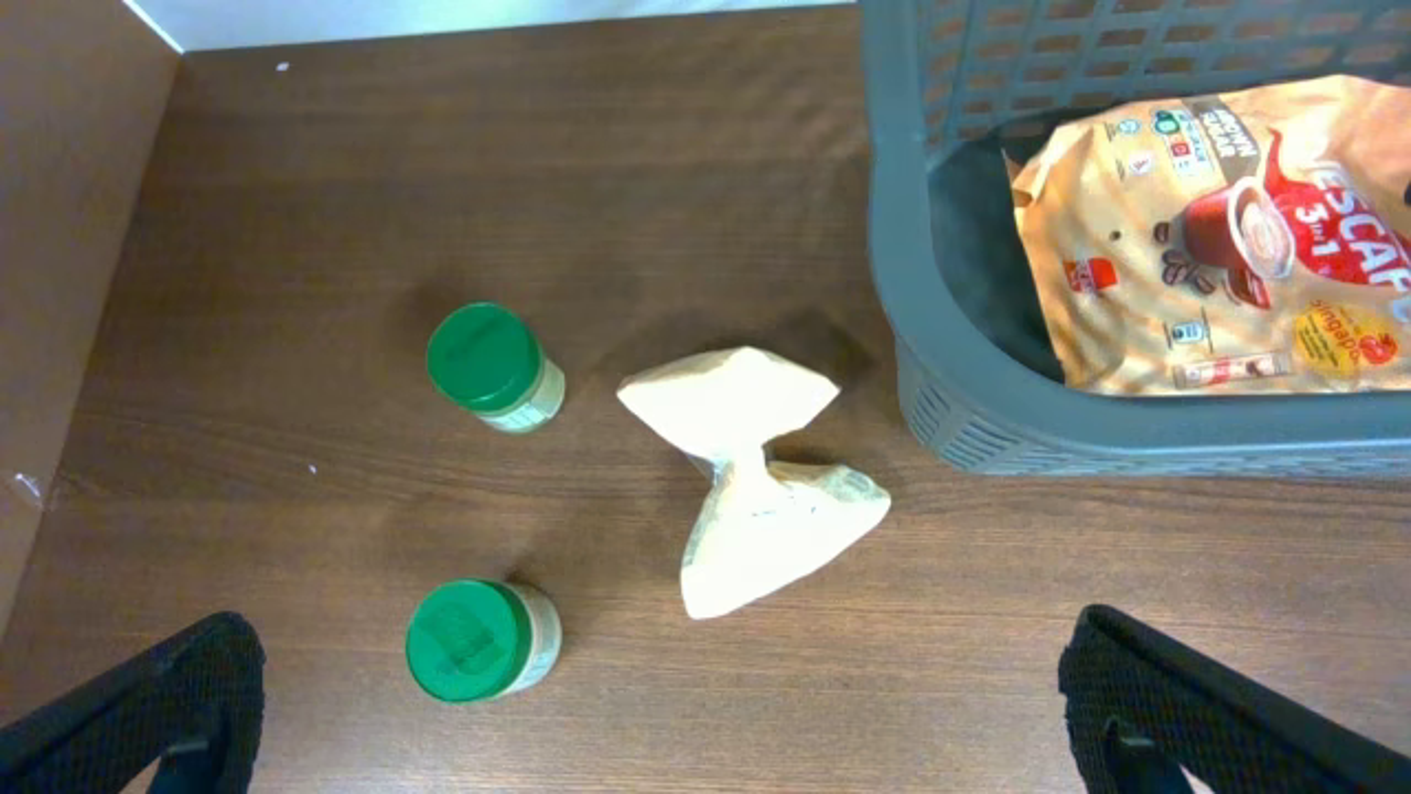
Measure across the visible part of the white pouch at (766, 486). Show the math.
Physical span: about 14.6 cm
Edges: (723, 350), (796, 579)
Span in the image = sqrt((796 - 723)^2 + (579 - 350)^2) = 240 px
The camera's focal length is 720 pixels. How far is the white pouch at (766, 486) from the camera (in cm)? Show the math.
Depth = focal length * physical span / span in the image = 720 * 14.6 / 240 = 43.8 cm
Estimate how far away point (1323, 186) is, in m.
0.380
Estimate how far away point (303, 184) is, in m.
0.608
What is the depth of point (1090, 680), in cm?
9.4
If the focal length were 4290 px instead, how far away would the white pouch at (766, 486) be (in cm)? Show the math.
Depth = focal length * physical span / span in the image = 4290 * 14.6 / 240 = 261.0 cm
